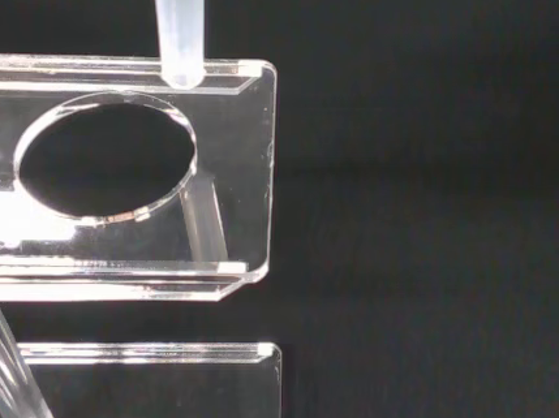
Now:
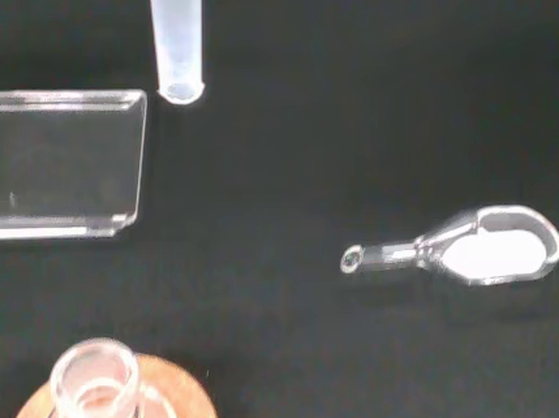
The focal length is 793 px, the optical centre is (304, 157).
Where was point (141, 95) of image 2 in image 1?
[273, 348]
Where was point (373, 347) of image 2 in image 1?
out of view
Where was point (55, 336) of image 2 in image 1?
out of view
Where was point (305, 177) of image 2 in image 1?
out of view
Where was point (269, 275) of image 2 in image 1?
out of view
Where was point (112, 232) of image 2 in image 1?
out of view
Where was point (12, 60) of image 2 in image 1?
hidden
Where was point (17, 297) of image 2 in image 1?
out of view
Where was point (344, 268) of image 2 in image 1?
out of view
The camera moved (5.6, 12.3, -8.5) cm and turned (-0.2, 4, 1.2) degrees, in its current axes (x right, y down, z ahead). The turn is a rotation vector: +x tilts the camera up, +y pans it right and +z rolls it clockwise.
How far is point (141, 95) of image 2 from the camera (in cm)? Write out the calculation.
Match in image 1: (273, 348)
Lens distortion: small
Corrected for the turn = (273, 348) rotated by (0.2, -4, -1.2) degrees = (221, 347)
Parallax in y = 347 - 95 = 252 px
Pixels from centre = 347 - 157 = 190 px
Depth = (focal length × move down - pixels from centre × move ahead) / parallax = (793 × 12.3 - 190 × (-8.5)) / 252 = (9753.9 - (-1615)) / 252 = 11368.9 / 252 = 45.1 cm
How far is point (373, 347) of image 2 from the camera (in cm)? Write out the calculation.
Match in image 1: out of view, so can't triangulate
Depth by eye ≈ 36.0 cm
